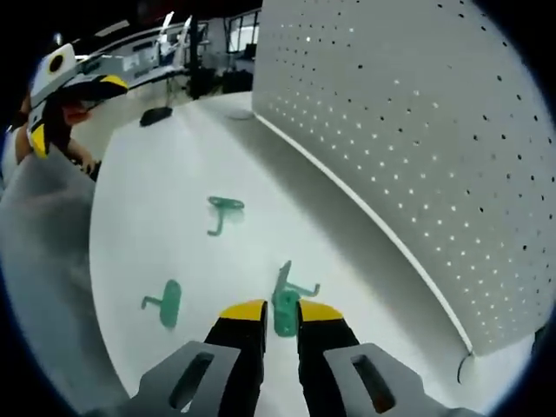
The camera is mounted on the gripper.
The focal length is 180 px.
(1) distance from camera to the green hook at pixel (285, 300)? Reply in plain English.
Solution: The green hook at pixel (285, 300) lies at roughly 0.153 m from the camera.
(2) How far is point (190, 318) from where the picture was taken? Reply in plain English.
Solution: The camera sees point (190, 318) at a depth of 0.136 m.
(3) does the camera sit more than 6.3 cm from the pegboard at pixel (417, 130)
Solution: Yes
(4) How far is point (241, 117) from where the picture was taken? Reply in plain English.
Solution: Looking through the camera, point (241, 117) is about 0.389 m away.
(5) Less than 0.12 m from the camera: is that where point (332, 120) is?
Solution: No
